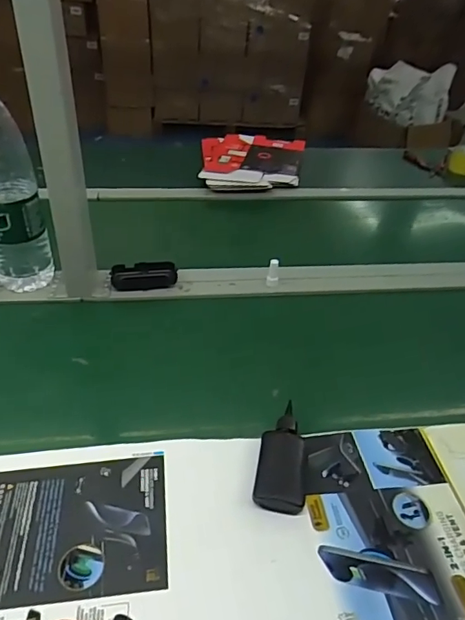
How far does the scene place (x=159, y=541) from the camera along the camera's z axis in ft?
1.579

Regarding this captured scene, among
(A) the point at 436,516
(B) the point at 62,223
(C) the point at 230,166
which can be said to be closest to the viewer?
(A) the point at 436,516

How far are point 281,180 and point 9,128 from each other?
679 millimetres

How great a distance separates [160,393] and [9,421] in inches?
11.63

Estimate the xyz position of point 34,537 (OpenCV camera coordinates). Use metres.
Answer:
(-0.196, 0.224, 0.481)

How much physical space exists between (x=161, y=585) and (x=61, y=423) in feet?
1.962

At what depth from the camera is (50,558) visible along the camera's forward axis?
467mm

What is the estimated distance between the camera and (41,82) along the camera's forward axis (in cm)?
59.6

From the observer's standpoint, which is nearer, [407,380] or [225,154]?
[407,380]

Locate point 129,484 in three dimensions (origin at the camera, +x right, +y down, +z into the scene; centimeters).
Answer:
(-11.2, 18.9, 52.8)

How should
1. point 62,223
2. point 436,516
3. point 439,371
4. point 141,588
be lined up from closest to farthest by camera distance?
point 141,588, point 436,516, point 62,223, point 439,371

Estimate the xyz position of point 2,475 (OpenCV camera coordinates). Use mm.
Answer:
(-250, 180, 531)

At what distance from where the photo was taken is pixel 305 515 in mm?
515

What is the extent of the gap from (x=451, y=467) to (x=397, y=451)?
0.060 metres

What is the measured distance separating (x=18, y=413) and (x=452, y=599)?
0.794 meters

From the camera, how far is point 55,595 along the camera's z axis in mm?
443

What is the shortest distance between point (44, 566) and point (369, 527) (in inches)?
12.84

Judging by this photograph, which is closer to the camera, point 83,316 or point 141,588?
point 141,588

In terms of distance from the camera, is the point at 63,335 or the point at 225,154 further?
the point at 225,154

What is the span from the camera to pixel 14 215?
71.9 centimetres

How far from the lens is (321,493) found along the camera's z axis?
53.8cm

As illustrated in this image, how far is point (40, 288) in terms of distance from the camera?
0.820m

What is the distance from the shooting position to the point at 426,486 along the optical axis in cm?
54.8
